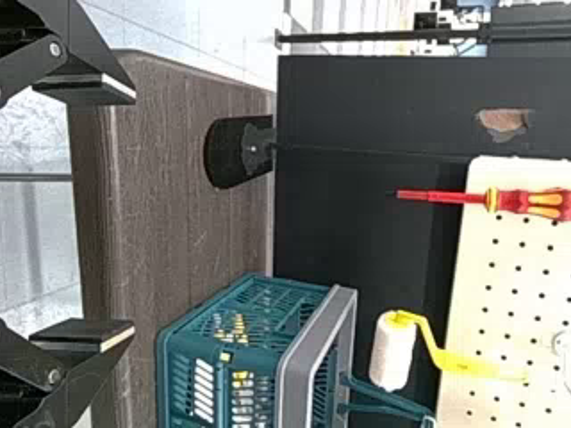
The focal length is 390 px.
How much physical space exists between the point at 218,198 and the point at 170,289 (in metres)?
0.114

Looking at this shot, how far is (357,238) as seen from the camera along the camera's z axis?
0.525 meters

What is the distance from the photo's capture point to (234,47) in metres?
1.653

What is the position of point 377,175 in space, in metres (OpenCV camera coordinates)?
(0.121, -0.051, 0.503)

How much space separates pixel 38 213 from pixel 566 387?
3.829 feet

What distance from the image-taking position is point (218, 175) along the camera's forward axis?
424 millimetres

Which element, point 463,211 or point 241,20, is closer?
point 463,211

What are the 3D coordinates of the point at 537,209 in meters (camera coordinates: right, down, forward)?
(0.223, -0.004, 0.326)

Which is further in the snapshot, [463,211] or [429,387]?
[429,387]

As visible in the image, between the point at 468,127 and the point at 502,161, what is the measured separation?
0.069m

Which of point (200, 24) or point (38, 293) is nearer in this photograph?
point (38, 293)

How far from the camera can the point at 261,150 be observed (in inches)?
19.46

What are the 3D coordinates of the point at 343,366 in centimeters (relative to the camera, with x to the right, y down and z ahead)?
(7.6, 19.8, 49.7)

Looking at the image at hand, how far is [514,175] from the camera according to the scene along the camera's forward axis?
41.0cm

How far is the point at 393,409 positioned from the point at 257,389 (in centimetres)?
21.6

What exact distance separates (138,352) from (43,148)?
2.917 ft

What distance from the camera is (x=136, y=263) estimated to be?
33.6 cm

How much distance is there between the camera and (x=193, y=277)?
16.23 inches

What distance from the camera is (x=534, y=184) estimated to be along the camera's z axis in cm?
40.7

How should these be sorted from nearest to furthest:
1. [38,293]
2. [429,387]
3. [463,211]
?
[463,211], [429,387], [38,293]

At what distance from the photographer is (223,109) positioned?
1.417 feet

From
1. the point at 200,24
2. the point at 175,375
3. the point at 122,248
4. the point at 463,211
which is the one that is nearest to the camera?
the point at 122,248

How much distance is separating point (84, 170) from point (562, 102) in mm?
497
